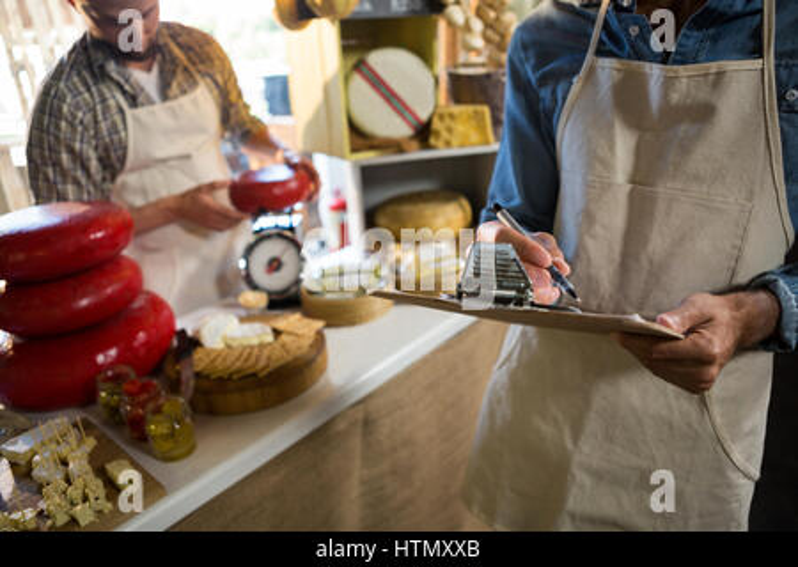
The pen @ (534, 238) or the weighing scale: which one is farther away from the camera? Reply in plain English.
Comparing how far the pen @ (534, 238) and the weighing scale are from the camera, the farther is the weighing scale.
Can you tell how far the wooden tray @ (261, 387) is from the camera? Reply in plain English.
The wooden tray @ (261, 387) sits 1041 mm from the camera.
